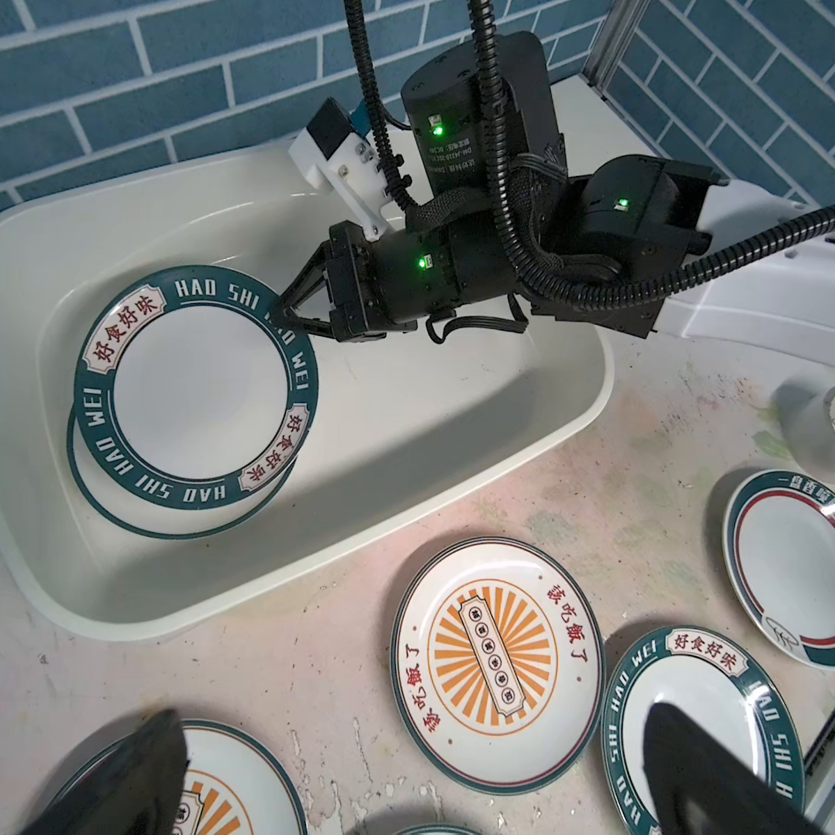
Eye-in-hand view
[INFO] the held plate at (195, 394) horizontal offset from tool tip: 180 millimeters left
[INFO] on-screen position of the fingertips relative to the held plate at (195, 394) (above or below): below
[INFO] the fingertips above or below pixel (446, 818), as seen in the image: above
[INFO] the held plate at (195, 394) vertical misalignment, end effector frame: 48 millimeters down
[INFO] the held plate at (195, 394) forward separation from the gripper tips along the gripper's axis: 321 millimeters
